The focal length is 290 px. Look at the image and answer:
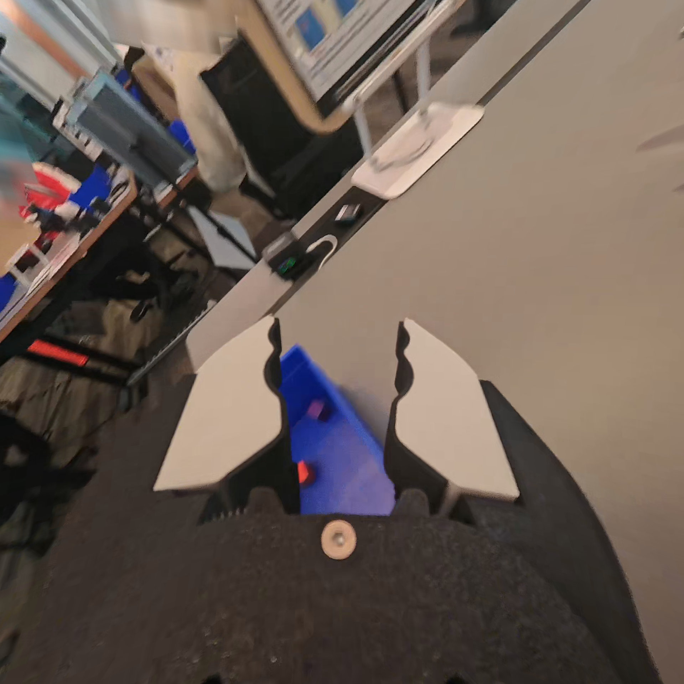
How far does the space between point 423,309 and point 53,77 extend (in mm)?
6568

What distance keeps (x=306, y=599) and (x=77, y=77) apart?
6.697 metres

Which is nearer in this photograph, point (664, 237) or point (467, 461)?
point (467, 461)

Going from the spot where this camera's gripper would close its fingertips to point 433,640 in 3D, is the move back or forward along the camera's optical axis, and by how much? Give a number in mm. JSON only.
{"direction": "back", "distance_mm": 104}

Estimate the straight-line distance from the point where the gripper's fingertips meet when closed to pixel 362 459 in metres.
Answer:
0.243

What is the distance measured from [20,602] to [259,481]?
9.790 feet

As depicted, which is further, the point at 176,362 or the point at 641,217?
the point at 176,362

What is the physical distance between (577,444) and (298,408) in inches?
11.82

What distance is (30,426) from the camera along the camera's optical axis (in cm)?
287.3

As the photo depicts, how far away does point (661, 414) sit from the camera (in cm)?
23.5

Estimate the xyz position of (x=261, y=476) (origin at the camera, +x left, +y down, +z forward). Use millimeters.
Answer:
(19, 32, 69)

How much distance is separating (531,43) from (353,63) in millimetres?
395

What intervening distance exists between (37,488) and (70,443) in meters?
0.591

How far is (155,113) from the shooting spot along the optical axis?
2.736 meters

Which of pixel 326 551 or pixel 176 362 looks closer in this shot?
pixel 326 551

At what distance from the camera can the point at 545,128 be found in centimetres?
42.6

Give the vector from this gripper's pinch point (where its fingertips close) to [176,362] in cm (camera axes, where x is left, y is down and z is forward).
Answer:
(119.1, 15.5, 192.4)

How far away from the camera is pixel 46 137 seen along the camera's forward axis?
3743 millimetres

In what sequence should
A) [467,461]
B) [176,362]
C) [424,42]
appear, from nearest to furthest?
[467,461], [424,42], [176,362]

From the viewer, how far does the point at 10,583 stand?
1874 millimetres

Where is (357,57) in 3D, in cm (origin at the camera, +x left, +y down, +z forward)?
(-2.1, -39.2, 39.5)

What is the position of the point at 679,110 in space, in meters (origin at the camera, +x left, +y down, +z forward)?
(-0.400, -0.273, 0.340)

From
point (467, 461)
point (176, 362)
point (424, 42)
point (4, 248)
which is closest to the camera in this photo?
point (467, 461)

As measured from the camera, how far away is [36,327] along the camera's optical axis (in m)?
1.459

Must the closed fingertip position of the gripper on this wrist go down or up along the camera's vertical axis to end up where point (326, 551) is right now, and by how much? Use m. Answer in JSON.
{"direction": "down", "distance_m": 0.045}

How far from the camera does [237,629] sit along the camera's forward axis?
0.131 ft

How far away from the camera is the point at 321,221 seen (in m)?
0.602
